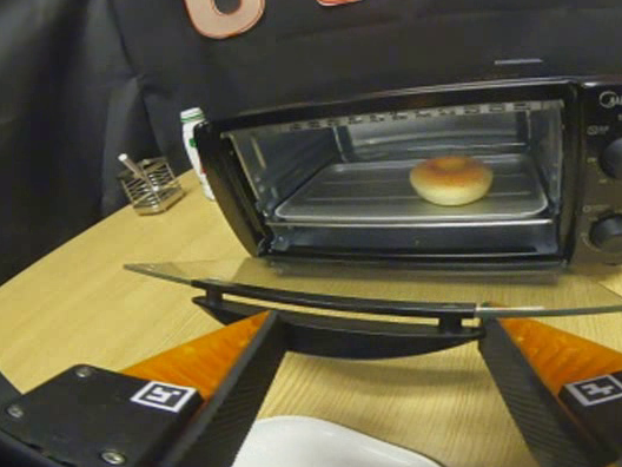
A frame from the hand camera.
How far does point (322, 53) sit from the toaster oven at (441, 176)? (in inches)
24.1
